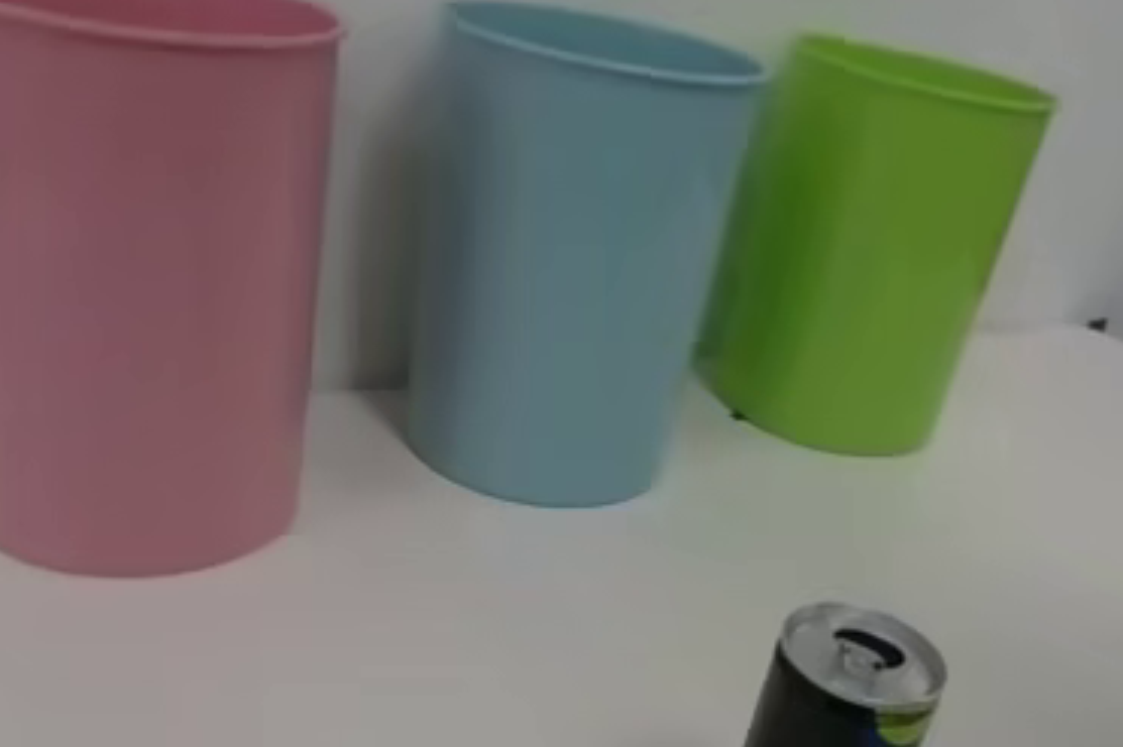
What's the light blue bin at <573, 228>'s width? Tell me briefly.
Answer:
Approximately 14.3 centimeters.
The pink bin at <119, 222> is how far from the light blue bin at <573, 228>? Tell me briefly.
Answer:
My estimate is 20.5 centimeters.
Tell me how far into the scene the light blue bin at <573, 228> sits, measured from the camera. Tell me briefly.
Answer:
I'd estimate 55.3 centimeters.
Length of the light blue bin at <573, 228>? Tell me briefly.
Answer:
About 26.5 centimeters.
